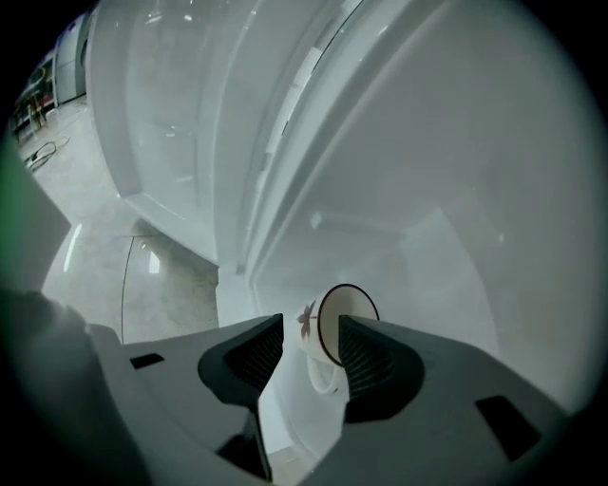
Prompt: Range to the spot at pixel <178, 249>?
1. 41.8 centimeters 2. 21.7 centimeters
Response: 2. 21.7 centimeters

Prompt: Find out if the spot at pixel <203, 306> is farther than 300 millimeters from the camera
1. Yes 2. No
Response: 2. No

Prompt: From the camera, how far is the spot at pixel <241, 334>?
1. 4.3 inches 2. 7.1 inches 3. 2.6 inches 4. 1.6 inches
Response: 3. 2.6 inches

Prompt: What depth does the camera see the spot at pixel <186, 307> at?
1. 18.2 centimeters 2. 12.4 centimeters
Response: 1. 18.2 centimeters

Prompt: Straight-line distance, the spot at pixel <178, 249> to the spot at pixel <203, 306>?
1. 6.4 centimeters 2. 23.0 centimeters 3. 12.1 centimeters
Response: 3. 12.1 centimeters

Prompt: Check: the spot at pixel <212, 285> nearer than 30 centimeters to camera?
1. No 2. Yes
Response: 2. Yes

